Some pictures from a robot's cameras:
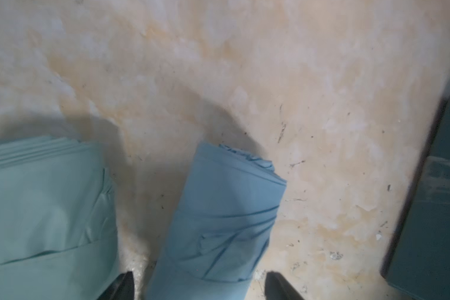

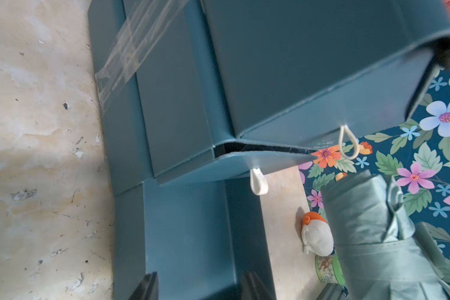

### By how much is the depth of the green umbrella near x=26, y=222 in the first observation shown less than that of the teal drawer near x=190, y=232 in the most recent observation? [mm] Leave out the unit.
150

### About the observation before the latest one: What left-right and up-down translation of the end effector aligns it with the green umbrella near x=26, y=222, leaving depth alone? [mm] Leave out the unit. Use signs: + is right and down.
(-85, -24)

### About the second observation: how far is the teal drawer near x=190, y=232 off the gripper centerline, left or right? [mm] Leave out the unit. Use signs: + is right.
-17

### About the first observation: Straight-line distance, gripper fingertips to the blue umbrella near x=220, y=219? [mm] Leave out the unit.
29

